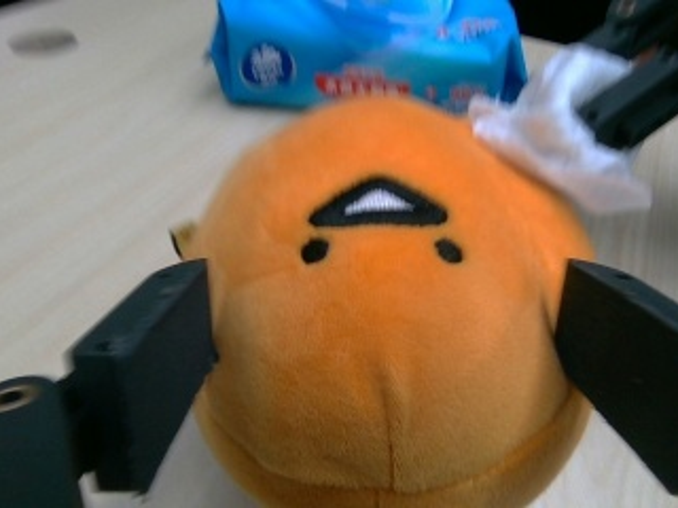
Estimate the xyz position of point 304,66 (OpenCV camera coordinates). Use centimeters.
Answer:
(-2.2, -11.8, 28.9)

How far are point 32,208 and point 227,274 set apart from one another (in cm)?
20.3

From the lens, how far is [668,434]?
62mm

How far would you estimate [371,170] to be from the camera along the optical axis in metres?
0.096

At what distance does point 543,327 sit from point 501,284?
0.48 inches

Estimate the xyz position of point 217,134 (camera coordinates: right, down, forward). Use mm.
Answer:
(-78, -76, 294)

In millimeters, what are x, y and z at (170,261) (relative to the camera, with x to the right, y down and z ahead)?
(-79, 3, 217)

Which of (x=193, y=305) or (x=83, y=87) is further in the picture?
(x=83, y=87)

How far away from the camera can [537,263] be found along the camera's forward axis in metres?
0.096

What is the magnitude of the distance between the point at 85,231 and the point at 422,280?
8.00 inches

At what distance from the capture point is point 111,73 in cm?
34.6

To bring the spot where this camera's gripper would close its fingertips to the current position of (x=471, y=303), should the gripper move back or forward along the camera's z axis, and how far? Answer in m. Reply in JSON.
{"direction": "back", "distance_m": 0.032}

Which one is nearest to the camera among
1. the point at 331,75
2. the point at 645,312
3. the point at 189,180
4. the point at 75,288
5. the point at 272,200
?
the point at 645,312

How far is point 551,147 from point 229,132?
222 millimetres

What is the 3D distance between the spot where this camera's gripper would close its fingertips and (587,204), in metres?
0.059

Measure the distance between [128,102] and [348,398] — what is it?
0.310 metres

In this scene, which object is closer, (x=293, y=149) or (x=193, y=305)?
(x=193, y=305)

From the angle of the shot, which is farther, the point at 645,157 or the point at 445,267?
the point at 645,157

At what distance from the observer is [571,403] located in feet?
0.286

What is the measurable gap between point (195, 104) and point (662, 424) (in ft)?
1.051

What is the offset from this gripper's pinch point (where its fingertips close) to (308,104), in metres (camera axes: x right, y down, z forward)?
(-0.031, -0.108, 0.195)

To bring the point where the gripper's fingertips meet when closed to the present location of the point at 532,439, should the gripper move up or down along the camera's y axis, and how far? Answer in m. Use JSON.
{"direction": "down", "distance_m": 0.025}

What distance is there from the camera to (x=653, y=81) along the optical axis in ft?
0.411

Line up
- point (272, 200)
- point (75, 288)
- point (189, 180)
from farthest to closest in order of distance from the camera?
1. point (189, 180)
2. point (75, 288)
3. point (272, 200)

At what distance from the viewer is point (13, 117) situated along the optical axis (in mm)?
297

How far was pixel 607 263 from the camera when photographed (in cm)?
23.2

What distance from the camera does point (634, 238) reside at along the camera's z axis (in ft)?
0.809
